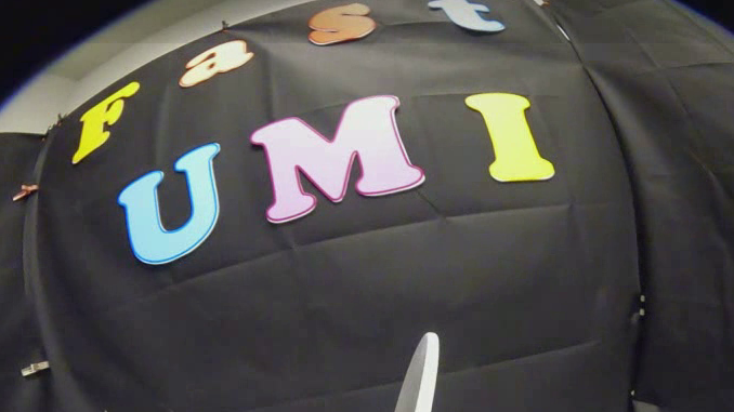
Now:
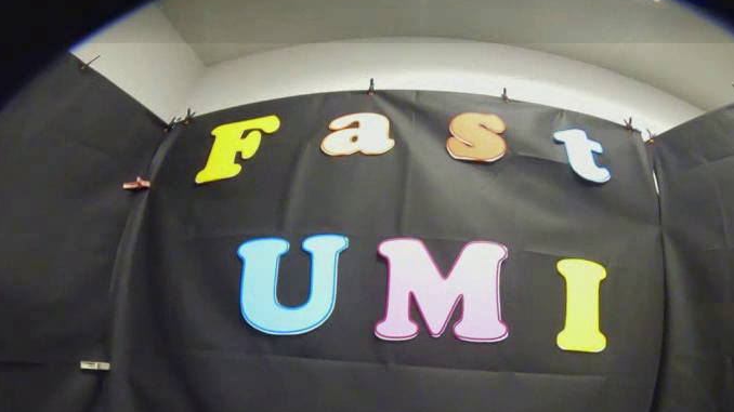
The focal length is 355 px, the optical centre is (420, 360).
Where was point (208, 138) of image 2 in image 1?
[78, 125]
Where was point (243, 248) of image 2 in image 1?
[122, 195]
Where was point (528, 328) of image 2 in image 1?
[449, 166]
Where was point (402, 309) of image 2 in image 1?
[291, 186]
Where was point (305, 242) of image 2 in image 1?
[178, 164]
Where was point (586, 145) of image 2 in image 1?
[468, 7]
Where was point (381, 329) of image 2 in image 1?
[273, 213]
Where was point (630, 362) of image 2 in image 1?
[592, 184]
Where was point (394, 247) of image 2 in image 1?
[268, 132]
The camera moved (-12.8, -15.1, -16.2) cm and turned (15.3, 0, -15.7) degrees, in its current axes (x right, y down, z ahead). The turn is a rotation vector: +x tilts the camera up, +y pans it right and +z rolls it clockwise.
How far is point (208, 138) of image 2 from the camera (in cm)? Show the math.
Same point in image 1: (78, 125)
Lens distortion: too large to triangulate
Depth by eye ≈ 89.4 cm
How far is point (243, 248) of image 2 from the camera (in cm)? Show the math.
Same point in image 1: (122, 195)
Lens distortion: too large to triangulate
Depth by eye ≈ 86.8 cm
